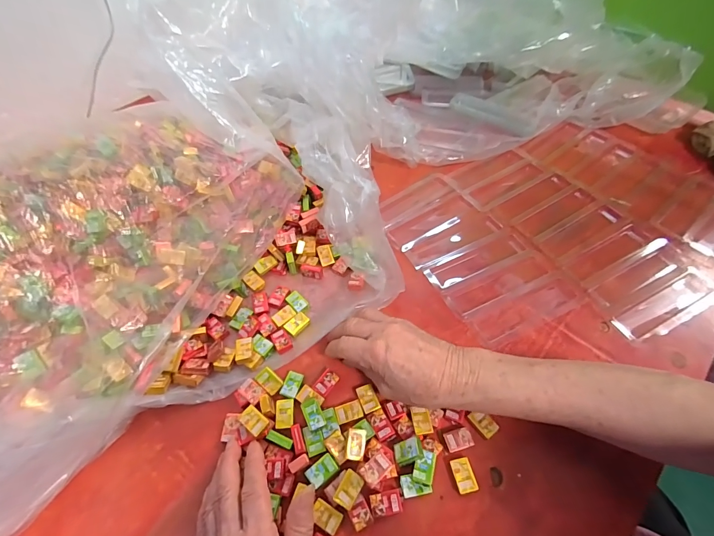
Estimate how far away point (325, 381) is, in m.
0.351
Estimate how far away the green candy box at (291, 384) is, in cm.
35.1
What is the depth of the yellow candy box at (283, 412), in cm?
33.6
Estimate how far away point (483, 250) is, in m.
0.434
